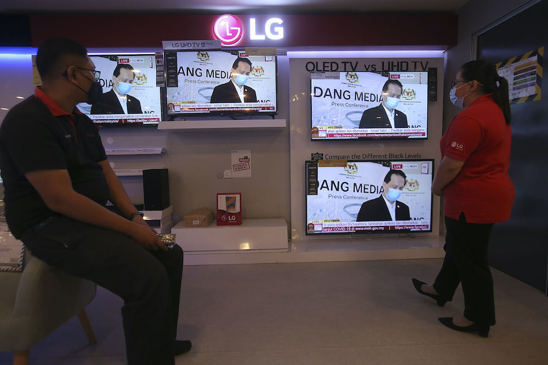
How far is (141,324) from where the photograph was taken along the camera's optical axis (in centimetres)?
124

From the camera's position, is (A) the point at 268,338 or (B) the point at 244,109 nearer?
(A) the point at 268,338

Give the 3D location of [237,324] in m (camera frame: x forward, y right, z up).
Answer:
(2.01, -0.24, -0.93)

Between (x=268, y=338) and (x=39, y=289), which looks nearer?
(x=39, y=289)

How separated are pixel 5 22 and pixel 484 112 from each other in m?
4.36

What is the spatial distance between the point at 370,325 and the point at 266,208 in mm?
1881

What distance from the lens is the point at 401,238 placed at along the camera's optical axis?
3463 mm

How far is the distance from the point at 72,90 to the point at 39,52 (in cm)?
18

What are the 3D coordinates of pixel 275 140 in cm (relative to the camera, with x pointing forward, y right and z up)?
(353, 2, 48)

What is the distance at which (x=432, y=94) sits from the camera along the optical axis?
335 centimetres

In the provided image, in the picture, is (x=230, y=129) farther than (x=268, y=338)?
Yes

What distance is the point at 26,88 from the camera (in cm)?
341

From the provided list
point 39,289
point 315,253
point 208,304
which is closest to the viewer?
point 39,289

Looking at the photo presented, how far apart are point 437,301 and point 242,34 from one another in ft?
10.0

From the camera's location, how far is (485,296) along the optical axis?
1.75 metres

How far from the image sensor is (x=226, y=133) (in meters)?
3.50

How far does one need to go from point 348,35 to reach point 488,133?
7.19ft

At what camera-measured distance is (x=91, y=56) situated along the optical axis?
125 inches

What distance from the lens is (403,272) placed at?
2.82 m

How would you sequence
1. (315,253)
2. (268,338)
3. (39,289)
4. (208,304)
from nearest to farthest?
(39,289), (268,338), (208,304), (315,253)

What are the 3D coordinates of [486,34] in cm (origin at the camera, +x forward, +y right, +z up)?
(299, 207, 144)

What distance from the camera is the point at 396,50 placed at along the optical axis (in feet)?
11.6

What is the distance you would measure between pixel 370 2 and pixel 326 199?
2.10m
